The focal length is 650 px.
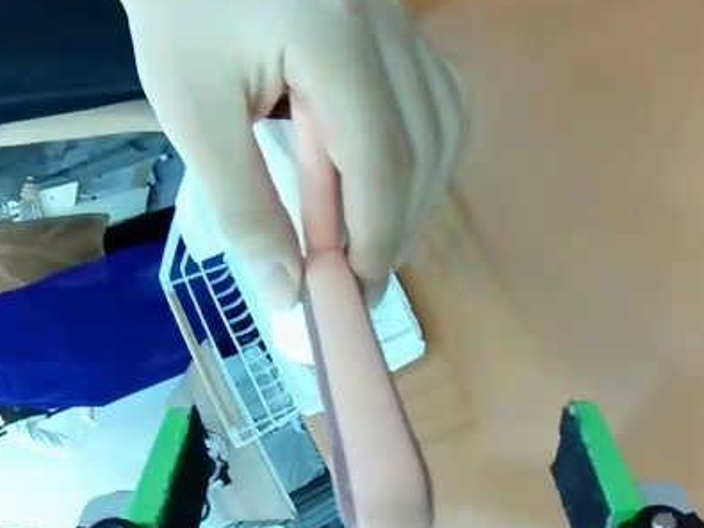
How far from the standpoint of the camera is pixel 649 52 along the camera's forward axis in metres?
0.382

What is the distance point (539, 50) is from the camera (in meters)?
0.462

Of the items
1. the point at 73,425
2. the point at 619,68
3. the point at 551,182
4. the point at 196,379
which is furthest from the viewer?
the point at 73,425

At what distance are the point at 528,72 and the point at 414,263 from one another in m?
0.271

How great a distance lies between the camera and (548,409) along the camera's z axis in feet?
1.899

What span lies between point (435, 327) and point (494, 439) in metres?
0.138

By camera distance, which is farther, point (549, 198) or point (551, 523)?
point (551, 523)

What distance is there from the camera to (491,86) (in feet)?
1.693

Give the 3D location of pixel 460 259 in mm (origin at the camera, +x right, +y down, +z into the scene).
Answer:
(106, -4, 622)

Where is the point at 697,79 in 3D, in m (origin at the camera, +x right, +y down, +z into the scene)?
(0.220, -0.118, 0.359)

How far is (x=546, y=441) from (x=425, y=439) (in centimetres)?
22.2

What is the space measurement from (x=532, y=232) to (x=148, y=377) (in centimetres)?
190.4

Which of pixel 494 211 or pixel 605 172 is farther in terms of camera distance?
pixel 494 211

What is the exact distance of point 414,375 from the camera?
0.762 m

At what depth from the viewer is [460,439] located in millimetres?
720

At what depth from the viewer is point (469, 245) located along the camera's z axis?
1.986 feet

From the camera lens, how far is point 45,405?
1.914 metres

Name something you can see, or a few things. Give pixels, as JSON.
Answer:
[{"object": "handle", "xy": [355, 414]}]
